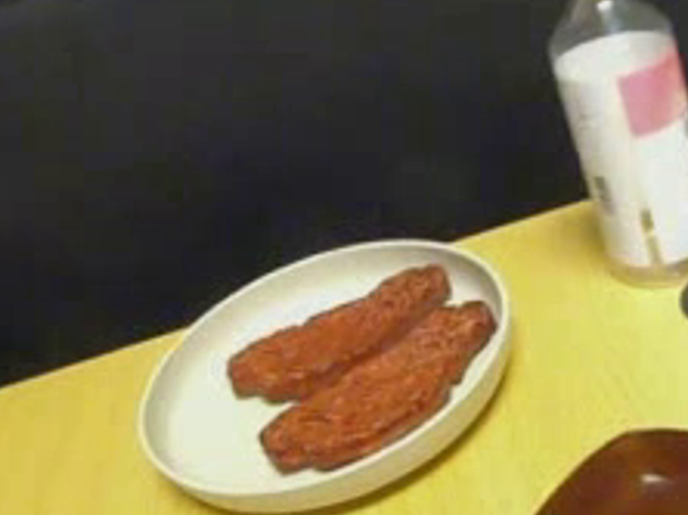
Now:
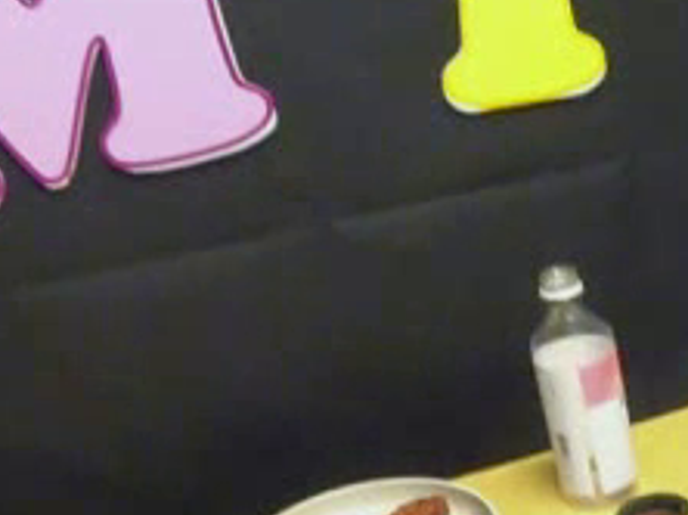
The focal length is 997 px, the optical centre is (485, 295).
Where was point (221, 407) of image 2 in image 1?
[173, 164]
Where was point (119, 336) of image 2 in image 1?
[35, 86]
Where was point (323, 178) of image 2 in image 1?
out of view
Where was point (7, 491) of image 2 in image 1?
out of view
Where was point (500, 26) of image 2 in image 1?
out of view
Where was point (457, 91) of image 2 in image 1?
out of view
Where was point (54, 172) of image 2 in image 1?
out of view
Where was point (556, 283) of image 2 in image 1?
out of view
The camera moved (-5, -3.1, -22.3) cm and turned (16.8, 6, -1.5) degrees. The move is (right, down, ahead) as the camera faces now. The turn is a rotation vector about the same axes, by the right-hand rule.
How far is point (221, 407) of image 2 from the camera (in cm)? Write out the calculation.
In image 1: (173, 164)
Lens distortion: too large to triangulate
Depth ≈ 86.2 cm
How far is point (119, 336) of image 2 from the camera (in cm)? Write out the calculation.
In image 1: (35, 86)
Lens distortion: too large to triangulate
Depth ≈ 82.4 cm
